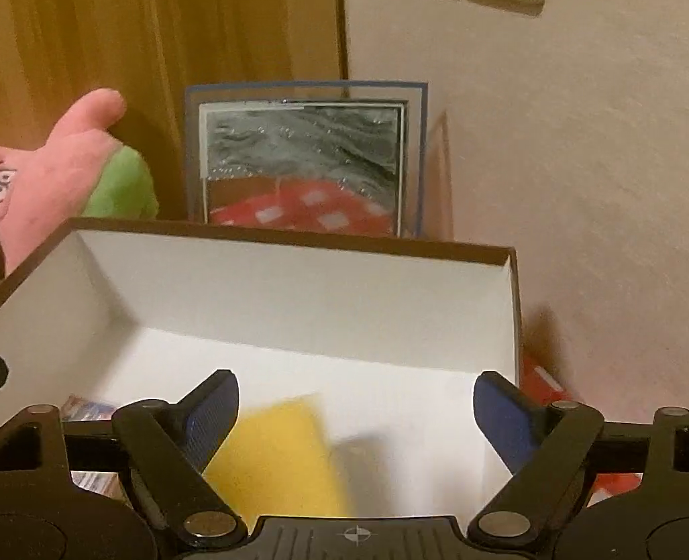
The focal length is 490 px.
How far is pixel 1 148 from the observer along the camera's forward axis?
0.41 m

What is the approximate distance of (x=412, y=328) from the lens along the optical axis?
0.34 meters

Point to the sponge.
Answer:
(284,457)

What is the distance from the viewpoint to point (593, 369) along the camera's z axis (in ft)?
1.03

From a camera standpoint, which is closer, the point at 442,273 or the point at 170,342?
the point at 442,273

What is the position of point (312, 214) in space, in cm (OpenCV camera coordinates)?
(-3.5, -7.1, 53.8)

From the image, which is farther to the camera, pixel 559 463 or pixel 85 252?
pixel 85 252

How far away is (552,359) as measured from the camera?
1.175ft

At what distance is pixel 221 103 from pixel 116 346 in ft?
0.77

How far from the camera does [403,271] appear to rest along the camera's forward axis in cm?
31.2

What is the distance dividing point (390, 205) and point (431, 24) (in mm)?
159

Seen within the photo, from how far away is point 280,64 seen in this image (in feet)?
1.70

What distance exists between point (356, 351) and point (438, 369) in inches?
2.48

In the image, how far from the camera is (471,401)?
0.34 metres

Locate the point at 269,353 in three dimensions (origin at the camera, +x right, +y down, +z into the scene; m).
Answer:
(-0.060, 0.058, 0.394)

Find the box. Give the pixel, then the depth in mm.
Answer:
[291,282], 344 mm

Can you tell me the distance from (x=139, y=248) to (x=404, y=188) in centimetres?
21.7

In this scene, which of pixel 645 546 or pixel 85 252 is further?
pixel 85 252

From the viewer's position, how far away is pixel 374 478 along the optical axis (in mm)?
306
